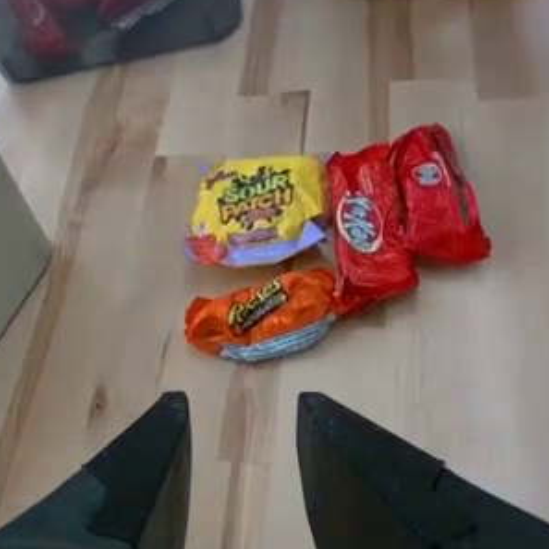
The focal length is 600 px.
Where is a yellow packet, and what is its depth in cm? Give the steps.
Pixel: (261, 195)
Edge pixels: (195, 210), (324, 210)
Size in the image = 324 − 195 = 129 px
Actual size ≈ 6.6 cm
Depth = focal length × actual size / size in the image = 600 × 6.6 / 129 = 30.7 cm
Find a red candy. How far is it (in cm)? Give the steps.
Pixel: (376, 267)
Edge pixels: (335, 234), (402, 220)
Size in the image = √((402 − 335)² + (234 − 220)²) = 68 px
Actual size ≈ 3.2 cm
Depth = focal length × actual size / size in the image = 600 × 3.2 / 68 = 28.2 cm
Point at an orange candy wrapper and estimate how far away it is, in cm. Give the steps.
Pixel: (256, 324)
Edge pixels: (189, 341), (333, 301)
Size in the image = √((333 − 189)² + (341 − 301)²) = 149 px
Actual size ≈ 6.6 cm
Depth = focal length × actual size / size in the image = 600 × 6.6 / 149 = 26.6 cm
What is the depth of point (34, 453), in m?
0.28
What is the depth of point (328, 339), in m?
0.27
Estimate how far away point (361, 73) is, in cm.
34.1
